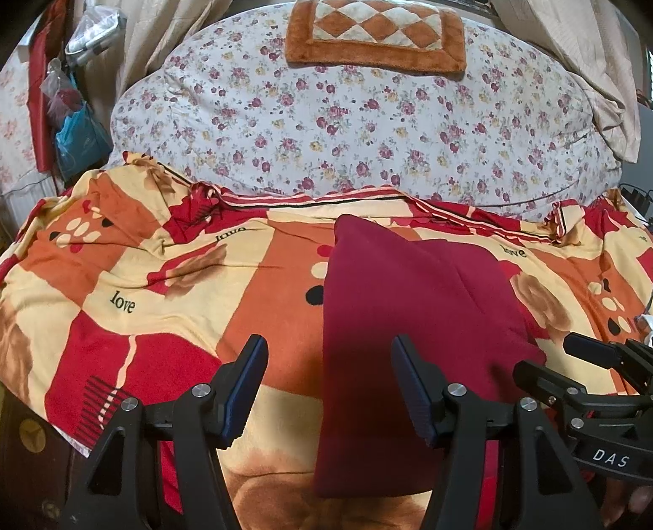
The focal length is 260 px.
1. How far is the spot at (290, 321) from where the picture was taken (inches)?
about 10.4 in
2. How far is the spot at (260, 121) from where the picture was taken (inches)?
about 19.6 in
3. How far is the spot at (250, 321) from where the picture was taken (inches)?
about 10.4 in
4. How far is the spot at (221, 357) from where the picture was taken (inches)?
about 8.6 in
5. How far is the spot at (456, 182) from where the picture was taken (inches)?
about 18.5 in
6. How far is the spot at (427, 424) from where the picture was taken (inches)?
about 2.5 in
